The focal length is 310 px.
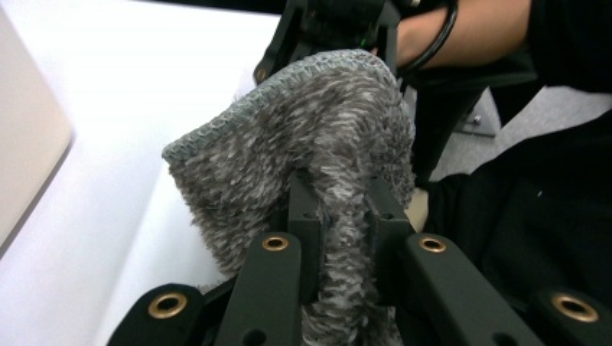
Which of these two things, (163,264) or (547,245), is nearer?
(163,264)

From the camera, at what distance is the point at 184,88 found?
0.356m

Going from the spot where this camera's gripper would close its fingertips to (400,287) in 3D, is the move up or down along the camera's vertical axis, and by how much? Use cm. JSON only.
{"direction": "down", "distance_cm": 2.1}

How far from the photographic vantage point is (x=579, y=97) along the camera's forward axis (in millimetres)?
1554

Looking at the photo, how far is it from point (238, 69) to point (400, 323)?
36.7 centimetres

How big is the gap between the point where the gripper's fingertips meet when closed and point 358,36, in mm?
126

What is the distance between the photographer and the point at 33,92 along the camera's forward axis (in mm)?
237

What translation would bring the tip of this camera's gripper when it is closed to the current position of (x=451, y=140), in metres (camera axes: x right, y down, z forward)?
(0.570, -0.138, 1.140)

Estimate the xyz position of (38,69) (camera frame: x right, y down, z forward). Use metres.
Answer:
(-0.206, -0.079, 0.239)

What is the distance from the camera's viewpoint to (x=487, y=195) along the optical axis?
394 millimetres

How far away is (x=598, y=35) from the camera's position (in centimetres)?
29.2

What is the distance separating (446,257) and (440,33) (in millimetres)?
295

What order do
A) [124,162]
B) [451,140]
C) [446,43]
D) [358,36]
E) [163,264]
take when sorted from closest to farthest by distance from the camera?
[358,36] < [163,264] < [124,162] < [446,43] < [451,140]

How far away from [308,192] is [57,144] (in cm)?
28.2

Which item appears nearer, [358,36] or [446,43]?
[358,36]

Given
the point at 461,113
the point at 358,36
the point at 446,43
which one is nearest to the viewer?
the point at 358,36

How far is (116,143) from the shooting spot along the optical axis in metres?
0.300

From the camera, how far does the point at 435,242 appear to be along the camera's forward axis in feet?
0.239

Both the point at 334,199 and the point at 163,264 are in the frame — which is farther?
the point at 163,264

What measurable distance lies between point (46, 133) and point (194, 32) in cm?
23.8

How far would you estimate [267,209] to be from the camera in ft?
0.345

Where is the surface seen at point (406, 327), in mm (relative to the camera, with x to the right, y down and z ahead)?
(24, 37, 74)

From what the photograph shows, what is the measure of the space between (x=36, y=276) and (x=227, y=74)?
0.268 metres

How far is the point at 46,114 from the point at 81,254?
0.388ft

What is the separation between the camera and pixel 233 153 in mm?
97

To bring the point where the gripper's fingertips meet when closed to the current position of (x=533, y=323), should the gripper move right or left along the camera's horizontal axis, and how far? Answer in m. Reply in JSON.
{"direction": "right", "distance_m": 0.031}

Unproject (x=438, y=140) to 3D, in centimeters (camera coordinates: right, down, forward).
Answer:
(21.4, -5.3, 50.9)
